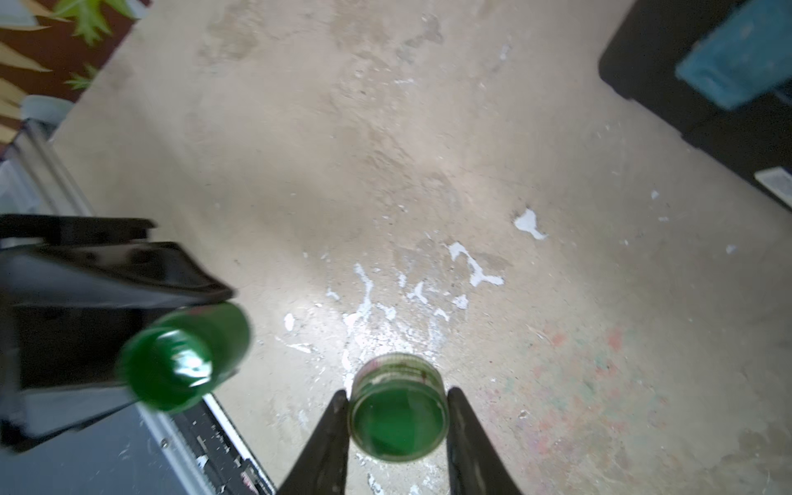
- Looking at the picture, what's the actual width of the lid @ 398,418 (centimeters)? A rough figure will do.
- 3 centimeters wide.
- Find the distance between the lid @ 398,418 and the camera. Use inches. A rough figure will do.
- Around 3 inches.
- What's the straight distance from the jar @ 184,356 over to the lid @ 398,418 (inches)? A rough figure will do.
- They're about 3 inches apart.
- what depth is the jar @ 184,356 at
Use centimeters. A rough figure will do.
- I'd estimate 10 centimeters.
